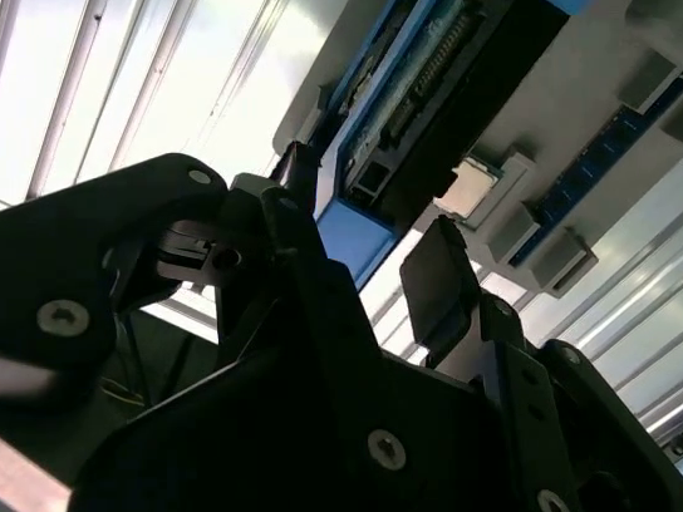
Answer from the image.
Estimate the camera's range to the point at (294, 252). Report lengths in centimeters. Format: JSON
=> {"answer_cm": 9.2}
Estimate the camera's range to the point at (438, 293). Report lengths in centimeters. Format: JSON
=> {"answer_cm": 13.3}
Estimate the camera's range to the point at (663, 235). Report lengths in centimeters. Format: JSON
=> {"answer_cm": 32.2}
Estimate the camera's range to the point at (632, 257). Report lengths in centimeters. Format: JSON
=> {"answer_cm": 33.2}
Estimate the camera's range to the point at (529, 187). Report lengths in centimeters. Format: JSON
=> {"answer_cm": 29.6}
